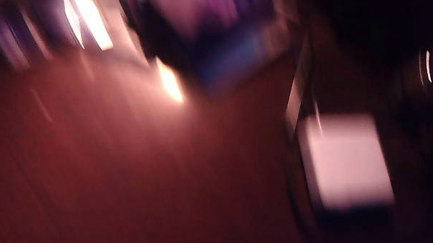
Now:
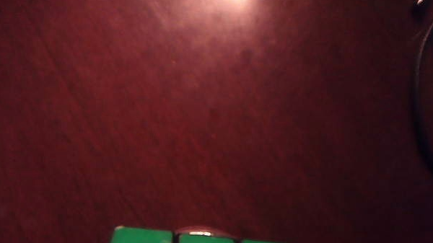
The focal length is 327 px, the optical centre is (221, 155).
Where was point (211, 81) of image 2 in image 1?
[151, 197]
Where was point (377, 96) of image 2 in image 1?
[266, 198]
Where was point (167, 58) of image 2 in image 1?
[119, 183]
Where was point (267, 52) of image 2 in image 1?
[190, 173]
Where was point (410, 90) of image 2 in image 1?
[287, 192]
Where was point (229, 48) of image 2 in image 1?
[164, 173]
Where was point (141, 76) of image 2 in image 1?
[99, 198]
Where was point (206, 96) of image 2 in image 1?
[148, 209]
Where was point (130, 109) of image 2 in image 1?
[92, 224]
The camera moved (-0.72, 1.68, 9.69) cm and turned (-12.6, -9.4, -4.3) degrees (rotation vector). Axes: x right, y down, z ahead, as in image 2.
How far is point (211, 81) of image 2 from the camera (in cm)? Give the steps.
In image 1: (151, 197)
Lens distortion: small
Without the rotation = (151, 197) rotated by (12.6, 9.4, 4.3) degrees = (206, 121)
Disparity in y = 121 - 81 = 40 px
Pixels from centre = 121 - 155 = -34 px
Depth = (focal length * move down - pixels from centre * move ahead) / disparity = (327 * 1.68 - (-34) * 9.69) / 40 = (549.36 - (-329.46)) / 40 = 878.82 / 40 = 22.0 cm
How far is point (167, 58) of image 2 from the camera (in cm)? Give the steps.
In image 1: (119, 183)
Lens distortion: small
Without the rotation = (119, 183) rotated by (12.6, 9.4, 4.3) degrees = (176, 105)
Disparity in y = 105 - 58 = 47 px
Pixels from centre = 105 - 155 = -50 px
Depth = (focal length * move down - pixels from centre * move ahead) / disparity = (327 * 1.68 - (-50) * 9.69) / 47 = (549.36 - (-484.5)) / 47 = 1033.86 / 47 = 22.0 cm
